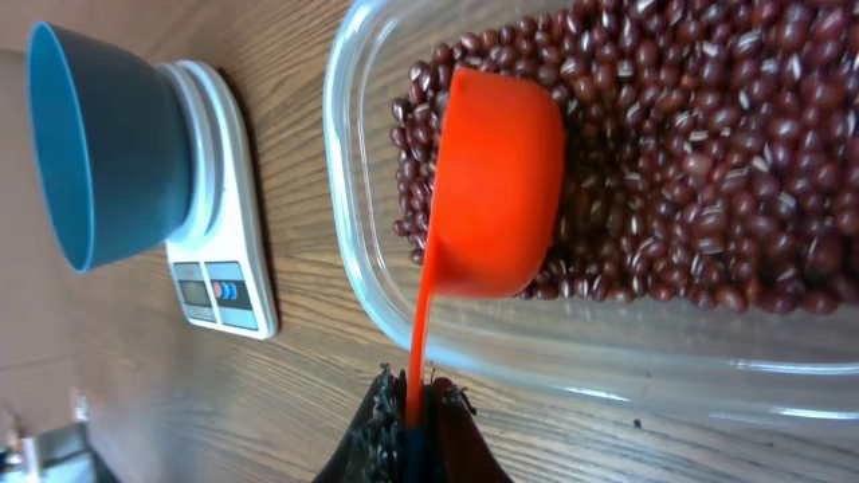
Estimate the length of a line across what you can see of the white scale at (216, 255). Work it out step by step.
True span ≈ 21.2 cm
Edge pixels: (185, 61), (229, 331)
Span in the image = √((229 − 185)² + (331 − 61)²) = 274 px
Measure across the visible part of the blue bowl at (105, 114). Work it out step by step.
True span ≈ 13.8 cm
Edge pixels: (92, 39), (131, 255)
Span in the image = √((131 − 92)² + (255 − 39)²) = 219 px
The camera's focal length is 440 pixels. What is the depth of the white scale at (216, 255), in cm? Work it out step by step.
Depth = focal length × true span ÷ span in the image = 440 × 21.2 ÷ 274 = 34.0 cm
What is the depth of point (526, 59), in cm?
14.1
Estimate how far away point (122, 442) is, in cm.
72.8
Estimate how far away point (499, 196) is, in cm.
10.5
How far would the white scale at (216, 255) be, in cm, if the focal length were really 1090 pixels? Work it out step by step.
Depth = focal length × true span ÷ span in the image = 1090 × 21.2 ÷ 274 = 84.3 cm
